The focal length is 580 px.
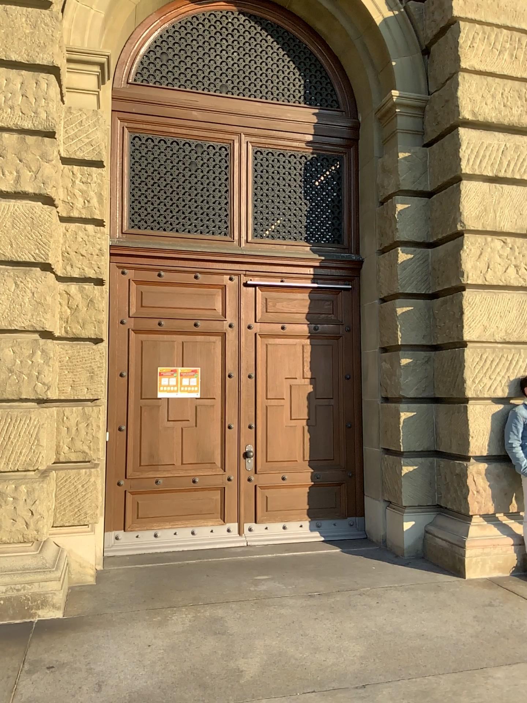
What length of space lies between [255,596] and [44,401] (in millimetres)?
2183

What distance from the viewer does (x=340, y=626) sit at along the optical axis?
382cm

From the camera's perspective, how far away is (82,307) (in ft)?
16.3

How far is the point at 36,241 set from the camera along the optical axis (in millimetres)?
4488

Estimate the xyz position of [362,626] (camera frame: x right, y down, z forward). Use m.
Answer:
(0.65, 1.85, 3.81)

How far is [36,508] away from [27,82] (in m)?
3.27

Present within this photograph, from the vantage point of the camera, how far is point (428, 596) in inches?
173

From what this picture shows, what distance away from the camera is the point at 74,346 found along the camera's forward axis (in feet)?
16.0

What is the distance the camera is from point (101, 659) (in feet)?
11.0

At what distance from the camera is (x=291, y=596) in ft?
14.4

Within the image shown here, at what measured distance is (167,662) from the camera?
3.31 metres

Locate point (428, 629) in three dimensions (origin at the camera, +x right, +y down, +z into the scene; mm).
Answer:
(1070, 1838, 3760)

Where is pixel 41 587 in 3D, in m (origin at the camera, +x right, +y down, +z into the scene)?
(-1.52, 1.68, 4.01)

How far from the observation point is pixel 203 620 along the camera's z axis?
3.90 m
